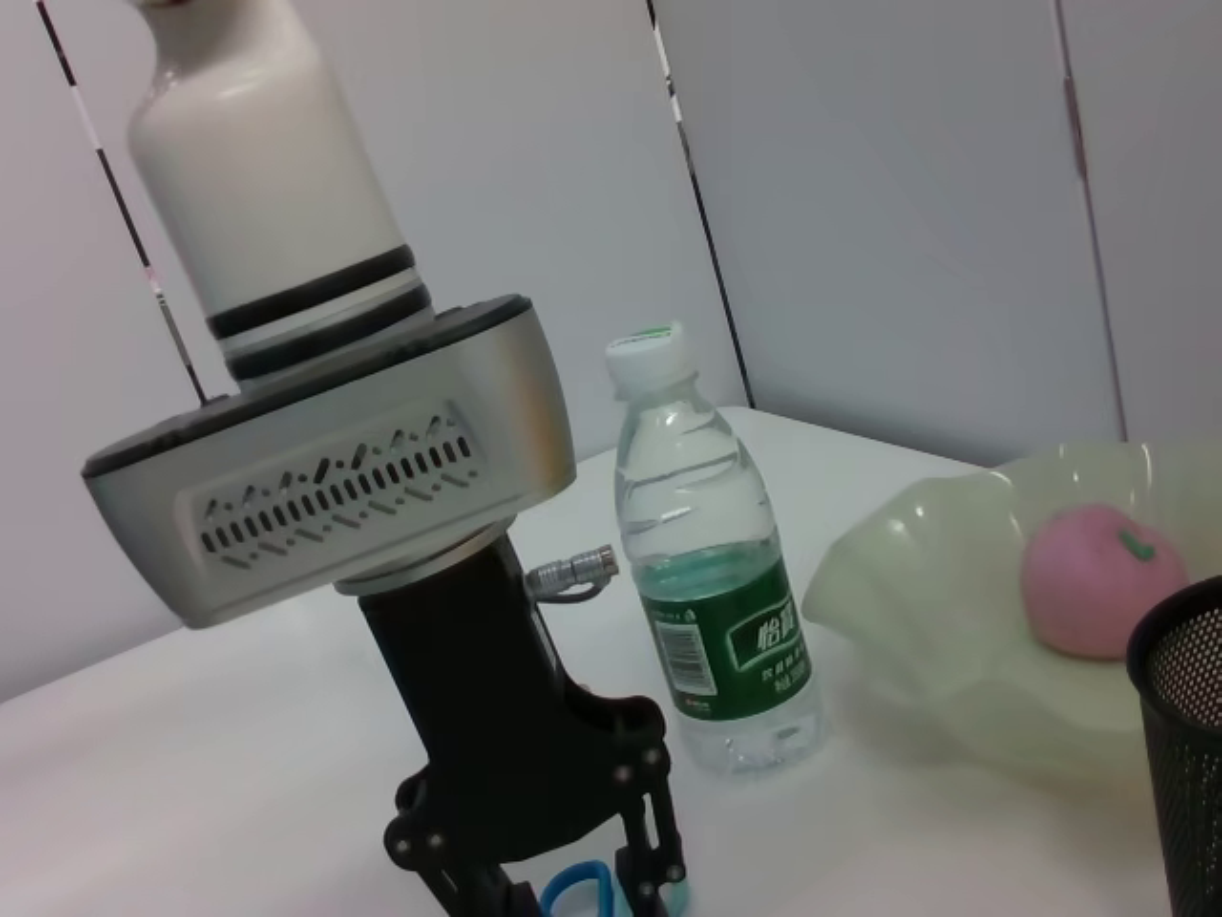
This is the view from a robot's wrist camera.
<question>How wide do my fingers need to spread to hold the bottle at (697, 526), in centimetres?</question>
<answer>About 5.7 cm.</answer>
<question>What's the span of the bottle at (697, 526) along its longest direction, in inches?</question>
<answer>I'd say 7.0 in.</answer>
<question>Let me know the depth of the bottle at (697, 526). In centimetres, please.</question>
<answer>43.1 cm or so.</answer>
